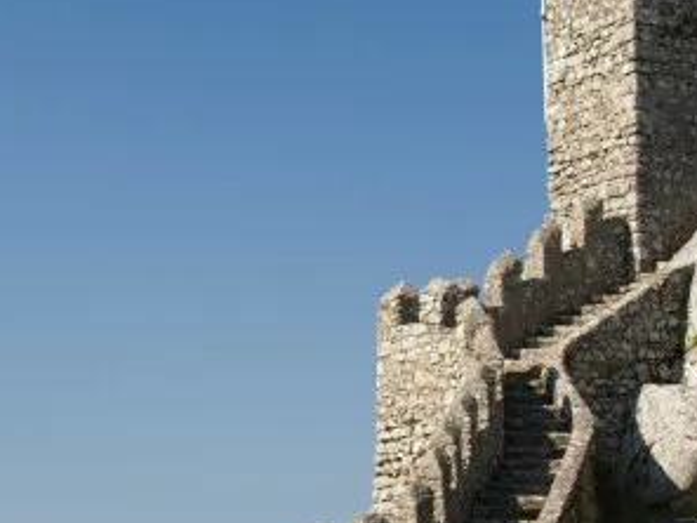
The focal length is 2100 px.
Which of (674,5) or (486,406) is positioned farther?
(674,5)

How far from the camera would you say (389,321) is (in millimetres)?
26313

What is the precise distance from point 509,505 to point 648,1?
33.7ft

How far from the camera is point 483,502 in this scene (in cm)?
2179

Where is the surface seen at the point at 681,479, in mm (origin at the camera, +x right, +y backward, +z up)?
(3764, -24496, -2489)

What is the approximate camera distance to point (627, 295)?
27132 millimetres

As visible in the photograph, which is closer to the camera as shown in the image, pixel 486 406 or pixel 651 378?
pixel 486 406

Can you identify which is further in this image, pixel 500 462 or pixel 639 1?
pixel 639 1

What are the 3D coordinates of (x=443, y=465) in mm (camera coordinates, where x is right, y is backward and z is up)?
(923, -20771, -1997)

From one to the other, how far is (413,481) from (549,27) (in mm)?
11886

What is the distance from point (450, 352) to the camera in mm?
25399

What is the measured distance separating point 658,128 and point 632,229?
159 cm

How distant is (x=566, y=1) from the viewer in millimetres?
30512

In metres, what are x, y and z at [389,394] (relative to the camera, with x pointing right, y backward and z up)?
(0.50, -26.02, -1.64)

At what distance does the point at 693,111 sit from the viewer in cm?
2992

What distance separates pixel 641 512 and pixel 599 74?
8055 millimetres

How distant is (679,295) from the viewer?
27.2m

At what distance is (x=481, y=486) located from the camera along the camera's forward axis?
2198cm

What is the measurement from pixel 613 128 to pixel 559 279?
3054 millimetres

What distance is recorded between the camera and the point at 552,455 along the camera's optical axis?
22.8m

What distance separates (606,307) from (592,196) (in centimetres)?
255
